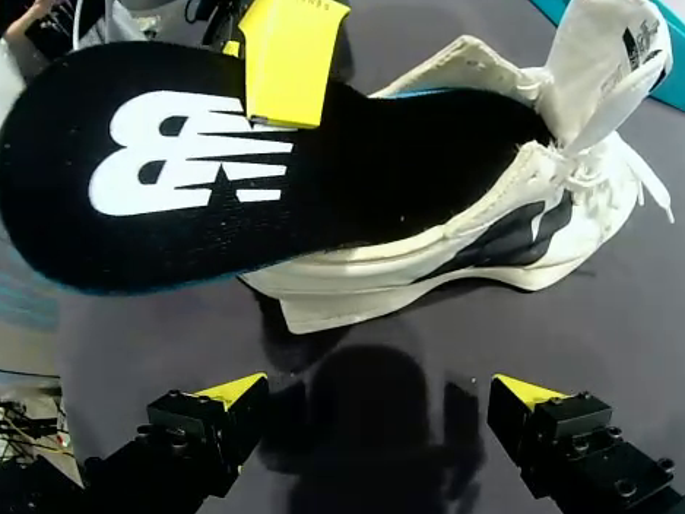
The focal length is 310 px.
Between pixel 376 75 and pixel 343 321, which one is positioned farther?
pixel 376 75

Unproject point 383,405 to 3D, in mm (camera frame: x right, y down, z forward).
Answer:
(22, 87, 164)

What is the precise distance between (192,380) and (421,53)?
350 millimetres

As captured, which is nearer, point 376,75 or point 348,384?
point 348,384

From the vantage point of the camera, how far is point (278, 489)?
151mm

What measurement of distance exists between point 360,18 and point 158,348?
0.40m

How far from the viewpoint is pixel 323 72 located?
68 millimetres

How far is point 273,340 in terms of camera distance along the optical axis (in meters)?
0.18

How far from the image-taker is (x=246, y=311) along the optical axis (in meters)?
0.19

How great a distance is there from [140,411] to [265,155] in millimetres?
221

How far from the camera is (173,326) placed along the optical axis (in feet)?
0.63

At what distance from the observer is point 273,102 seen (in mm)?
64

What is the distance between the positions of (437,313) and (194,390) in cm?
16.8

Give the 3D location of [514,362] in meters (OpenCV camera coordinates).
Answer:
(0.107, 0.067, 0.163)

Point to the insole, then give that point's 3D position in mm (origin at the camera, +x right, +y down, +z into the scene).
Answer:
(155, 181), at (-36, -14, 50)

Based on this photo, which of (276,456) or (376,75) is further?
(376,75)

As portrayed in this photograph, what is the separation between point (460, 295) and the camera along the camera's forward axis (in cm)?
18.0

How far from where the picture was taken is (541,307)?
0.17m
